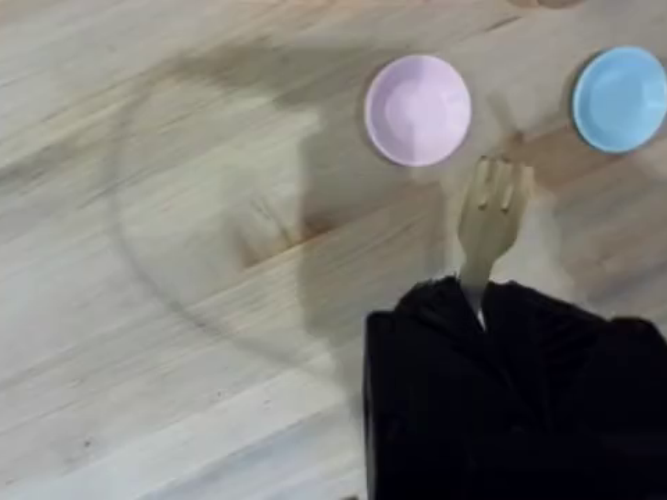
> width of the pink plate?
Roughly 0.080 m
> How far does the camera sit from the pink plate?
Roughly 0.377 m
